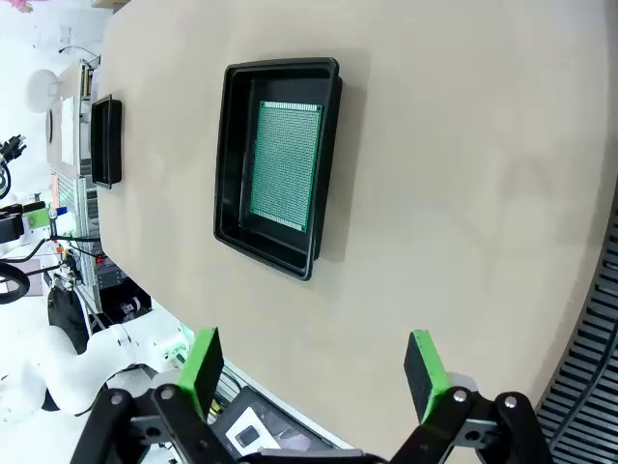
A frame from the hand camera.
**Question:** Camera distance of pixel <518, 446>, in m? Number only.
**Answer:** 0.067

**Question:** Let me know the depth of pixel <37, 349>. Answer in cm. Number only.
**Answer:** 60.5

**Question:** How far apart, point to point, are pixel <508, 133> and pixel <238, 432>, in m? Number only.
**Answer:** 0.696

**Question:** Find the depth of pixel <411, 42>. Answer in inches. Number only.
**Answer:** 8.9

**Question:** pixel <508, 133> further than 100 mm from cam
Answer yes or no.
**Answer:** yes

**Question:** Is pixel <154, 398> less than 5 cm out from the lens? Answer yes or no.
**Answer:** no

